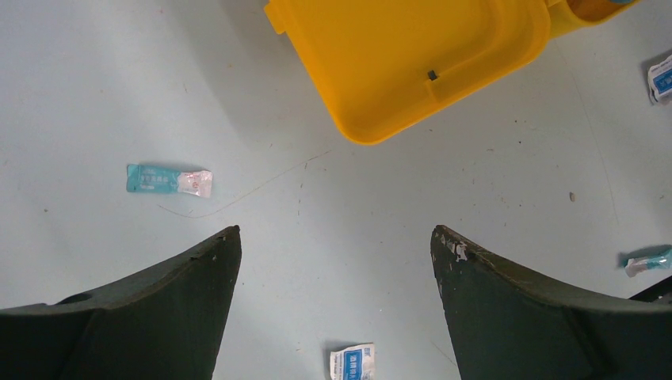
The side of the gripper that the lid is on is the right.
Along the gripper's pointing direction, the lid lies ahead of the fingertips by 15.2 centimeters.
